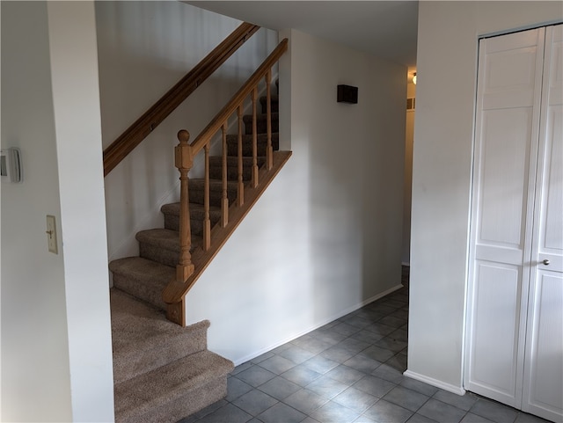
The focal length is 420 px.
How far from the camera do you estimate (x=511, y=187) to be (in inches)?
87.5

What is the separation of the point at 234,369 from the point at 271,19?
7.70 feet

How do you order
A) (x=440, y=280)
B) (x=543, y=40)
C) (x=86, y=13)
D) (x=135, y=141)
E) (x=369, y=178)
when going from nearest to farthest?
(x=86, y=13), (x=543, y=40), (x=440, y=280), (x=135, y=141), (x=369, y=178)

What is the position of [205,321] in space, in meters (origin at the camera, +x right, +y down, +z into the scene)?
(-0.47, 0.68, 2.60)

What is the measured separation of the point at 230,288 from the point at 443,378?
4.71ft

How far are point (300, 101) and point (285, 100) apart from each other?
0.11 metres

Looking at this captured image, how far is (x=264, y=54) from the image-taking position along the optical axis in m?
4.18

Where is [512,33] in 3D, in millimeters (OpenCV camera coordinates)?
(1189, -915, 2152)

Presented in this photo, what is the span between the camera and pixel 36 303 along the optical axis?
1531 mm

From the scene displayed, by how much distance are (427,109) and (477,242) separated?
82cm

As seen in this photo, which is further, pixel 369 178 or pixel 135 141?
pixel 369 178

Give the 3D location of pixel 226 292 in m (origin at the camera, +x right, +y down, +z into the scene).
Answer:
(-0.36, 0.53, 2.72)

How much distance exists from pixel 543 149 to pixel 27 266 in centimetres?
239

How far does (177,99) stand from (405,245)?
134 inches

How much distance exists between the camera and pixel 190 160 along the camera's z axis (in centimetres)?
238

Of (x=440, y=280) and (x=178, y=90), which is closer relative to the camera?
(x=440, y=280)

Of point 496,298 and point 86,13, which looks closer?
point 86,13

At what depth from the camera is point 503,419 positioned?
2221 mm

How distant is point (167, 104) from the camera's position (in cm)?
329

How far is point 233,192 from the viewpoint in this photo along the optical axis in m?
3.09

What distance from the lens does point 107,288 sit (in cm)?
148

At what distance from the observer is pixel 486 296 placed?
2.36 meters

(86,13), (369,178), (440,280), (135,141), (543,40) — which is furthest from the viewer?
(369,178)
